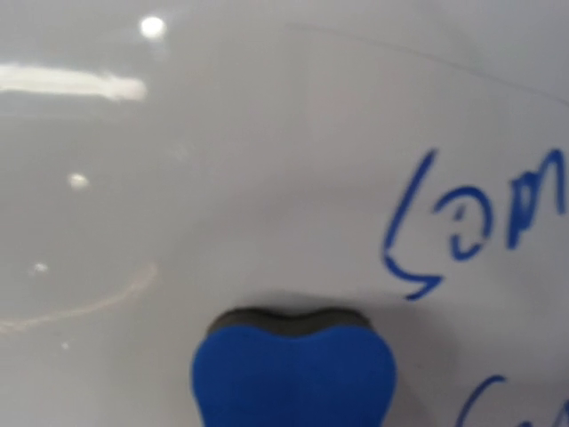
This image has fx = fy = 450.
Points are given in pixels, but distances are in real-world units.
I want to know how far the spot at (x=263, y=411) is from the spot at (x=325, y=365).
The actual distance between the spot at (x=263, y=411) and the spot at (x=325, y=365) is close to 1.5 cm.
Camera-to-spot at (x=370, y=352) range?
The picture puts the spot at (x=370, y=352) at a depth of 8.4 cm.
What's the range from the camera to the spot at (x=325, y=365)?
In camera coordinates, the spot at (x=325, y=365) has a depth of 8.3 cm.
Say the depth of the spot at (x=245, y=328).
Relative to the camera, the spot at (x=245, y=328) sits at a depth of 8.3 cm.
